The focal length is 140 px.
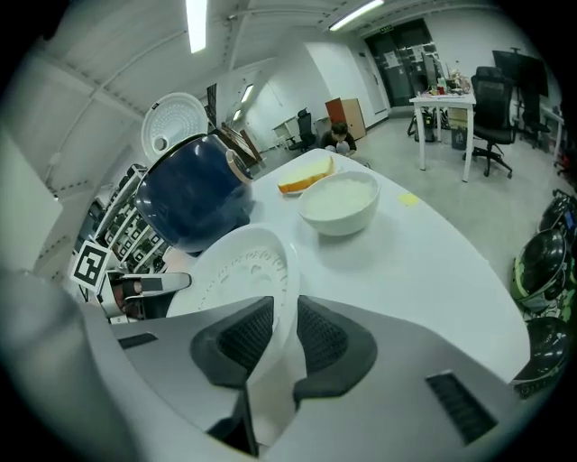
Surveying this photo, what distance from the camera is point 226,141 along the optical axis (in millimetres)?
4870

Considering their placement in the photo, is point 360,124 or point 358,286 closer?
point 358,286

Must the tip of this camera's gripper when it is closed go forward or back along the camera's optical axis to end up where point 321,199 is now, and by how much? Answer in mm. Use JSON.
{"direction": "forward", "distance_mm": 69}

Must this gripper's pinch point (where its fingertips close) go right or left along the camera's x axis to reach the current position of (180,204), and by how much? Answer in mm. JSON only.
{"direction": "left", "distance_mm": 192}

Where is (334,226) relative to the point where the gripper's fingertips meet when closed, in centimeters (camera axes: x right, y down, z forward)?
(5.5, -5.5, 2.3)

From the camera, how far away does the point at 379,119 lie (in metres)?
2.669

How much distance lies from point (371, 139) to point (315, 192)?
318.6cm

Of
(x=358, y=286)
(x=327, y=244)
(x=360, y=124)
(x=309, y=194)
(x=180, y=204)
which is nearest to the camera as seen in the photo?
(x=358, y=286)

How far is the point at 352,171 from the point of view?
0.164 m

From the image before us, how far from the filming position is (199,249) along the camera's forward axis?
0.294m

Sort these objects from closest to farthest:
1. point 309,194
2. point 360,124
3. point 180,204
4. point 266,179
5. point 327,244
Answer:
point 327,244, point 309,194, point 180,204, point 266,179, point 360,124

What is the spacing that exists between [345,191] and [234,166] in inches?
9.37

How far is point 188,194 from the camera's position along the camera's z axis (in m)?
0.219

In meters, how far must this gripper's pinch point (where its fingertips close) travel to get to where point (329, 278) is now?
0.058

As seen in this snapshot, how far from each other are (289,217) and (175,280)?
0.696 ft

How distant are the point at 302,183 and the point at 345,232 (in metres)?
0.172

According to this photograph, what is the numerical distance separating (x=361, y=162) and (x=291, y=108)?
279.5cm

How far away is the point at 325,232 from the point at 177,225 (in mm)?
279

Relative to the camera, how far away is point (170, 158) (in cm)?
18.4

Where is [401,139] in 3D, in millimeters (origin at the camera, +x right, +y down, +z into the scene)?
(2042, -1577, 1719)

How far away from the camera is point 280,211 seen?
0.282 meters

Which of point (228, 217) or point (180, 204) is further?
point (228, 217)

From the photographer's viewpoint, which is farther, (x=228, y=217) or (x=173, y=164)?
(x=228, y=217)

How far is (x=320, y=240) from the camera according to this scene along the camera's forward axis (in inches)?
6.81

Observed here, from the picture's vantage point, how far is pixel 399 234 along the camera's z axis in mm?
121

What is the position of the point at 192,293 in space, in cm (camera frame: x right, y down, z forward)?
(-13.5, 9.4, 16.3)

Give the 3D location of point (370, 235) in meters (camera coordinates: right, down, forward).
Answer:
(0.095, 0.008, 0.141)
